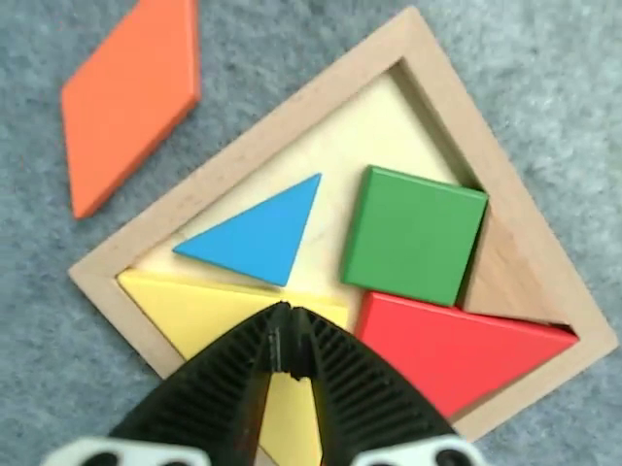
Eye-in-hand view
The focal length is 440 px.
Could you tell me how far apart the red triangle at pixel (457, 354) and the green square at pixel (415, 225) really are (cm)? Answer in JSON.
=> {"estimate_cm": 4.3}
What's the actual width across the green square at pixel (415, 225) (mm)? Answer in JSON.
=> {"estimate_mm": 35}
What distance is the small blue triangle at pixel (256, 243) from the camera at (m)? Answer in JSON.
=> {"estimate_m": 0.126}
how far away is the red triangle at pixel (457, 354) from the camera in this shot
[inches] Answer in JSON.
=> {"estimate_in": 5.3}
